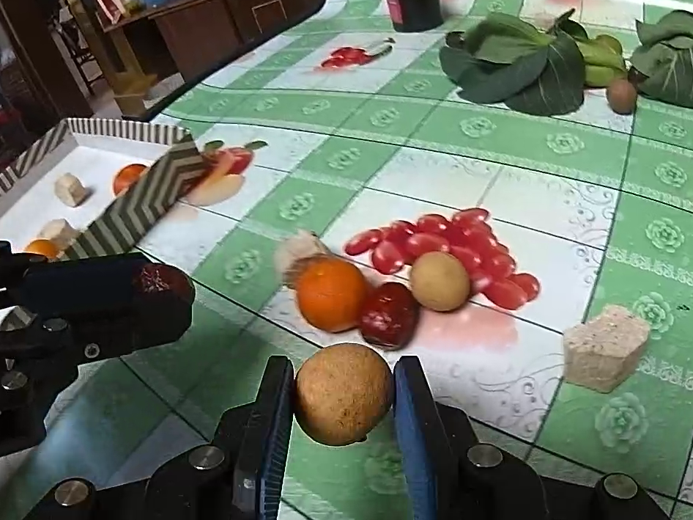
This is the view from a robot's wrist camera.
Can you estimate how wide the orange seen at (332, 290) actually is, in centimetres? Somewhere near 2.9 centimetres.
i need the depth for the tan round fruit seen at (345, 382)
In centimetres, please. The depth is 10.8 centimetres.
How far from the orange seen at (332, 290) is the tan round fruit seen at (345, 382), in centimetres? approx 7.1 centimetres
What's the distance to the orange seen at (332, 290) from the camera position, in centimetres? About 17.7 centimetres from the camera.
